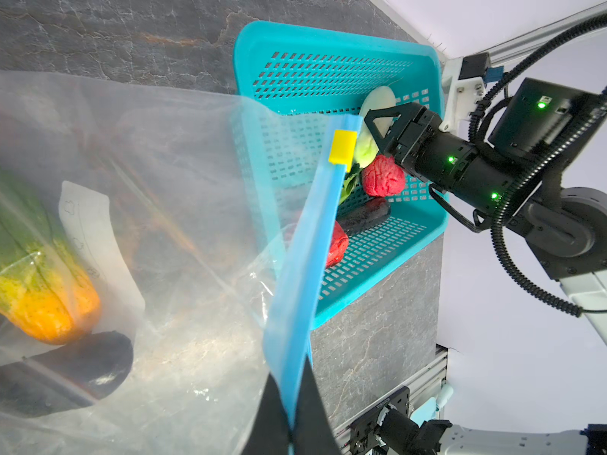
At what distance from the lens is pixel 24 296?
0.515ft

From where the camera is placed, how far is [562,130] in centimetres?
23.4

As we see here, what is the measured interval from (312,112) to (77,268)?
1.050 ft

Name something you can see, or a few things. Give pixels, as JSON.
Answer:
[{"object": "zipper", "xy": [306, 252]}]

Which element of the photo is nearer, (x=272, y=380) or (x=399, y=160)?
(x=272, y=380)

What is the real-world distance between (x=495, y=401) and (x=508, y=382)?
6.5 cm

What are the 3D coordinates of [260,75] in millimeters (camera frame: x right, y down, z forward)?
(-44, -143, 253)

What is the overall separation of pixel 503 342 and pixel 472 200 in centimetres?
55.9

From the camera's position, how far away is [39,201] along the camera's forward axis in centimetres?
17.2

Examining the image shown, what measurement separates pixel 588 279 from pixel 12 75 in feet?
1.69

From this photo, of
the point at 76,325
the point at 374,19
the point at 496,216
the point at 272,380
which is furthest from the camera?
the point at 374,19

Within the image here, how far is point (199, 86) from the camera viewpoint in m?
0.27

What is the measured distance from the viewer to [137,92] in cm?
23.4

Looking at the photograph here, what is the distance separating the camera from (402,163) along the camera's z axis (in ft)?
1.08

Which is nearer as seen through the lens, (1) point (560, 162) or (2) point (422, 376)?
(1) point (560, 162)

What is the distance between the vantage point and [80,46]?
0.20 metres

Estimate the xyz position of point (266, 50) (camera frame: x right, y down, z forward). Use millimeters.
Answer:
(-32, -141, 214)

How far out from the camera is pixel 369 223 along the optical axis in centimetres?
42.4
